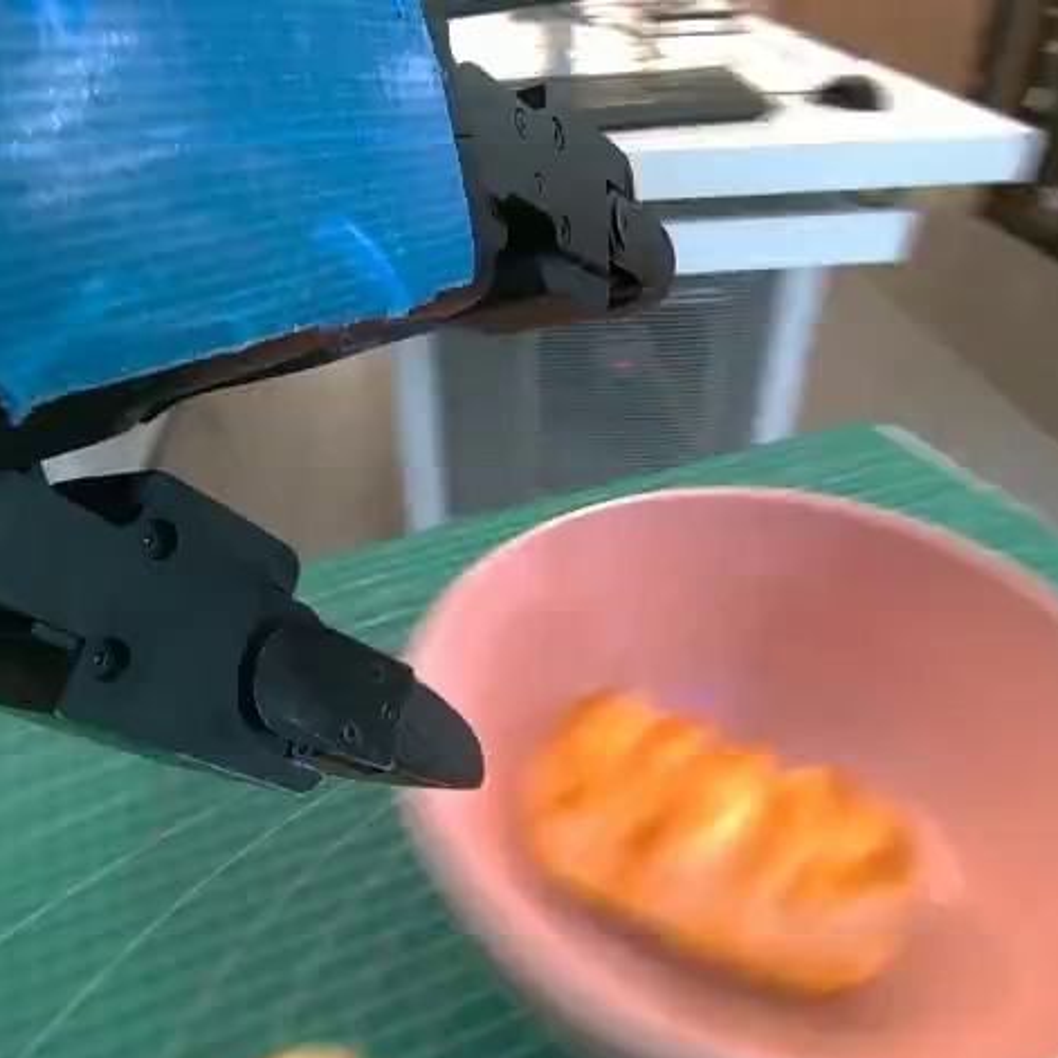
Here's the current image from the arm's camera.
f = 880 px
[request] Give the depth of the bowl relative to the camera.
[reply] 24.3 centimetres
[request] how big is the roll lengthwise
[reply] 10.5 centimetres
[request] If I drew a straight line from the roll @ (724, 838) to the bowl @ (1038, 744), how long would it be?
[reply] 9.4 centimetres
